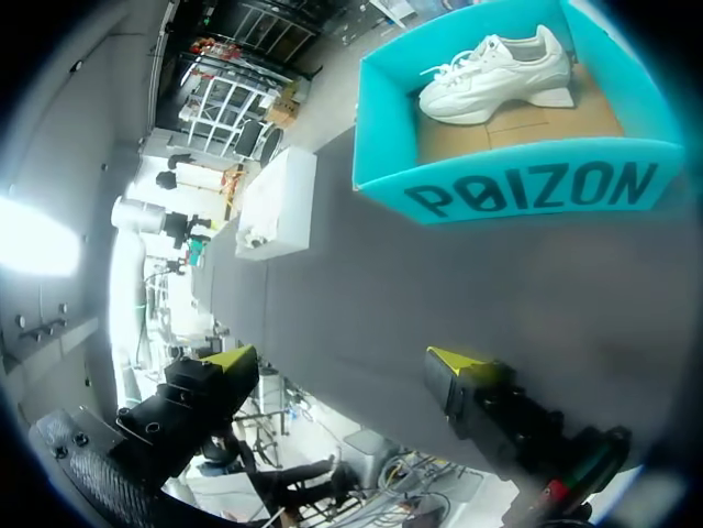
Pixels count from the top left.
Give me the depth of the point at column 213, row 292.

About 165 cm.

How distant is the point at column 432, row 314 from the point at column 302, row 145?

About 272 cm.

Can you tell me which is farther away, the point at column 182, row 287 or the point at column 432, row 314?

The point at column 182, row 287.

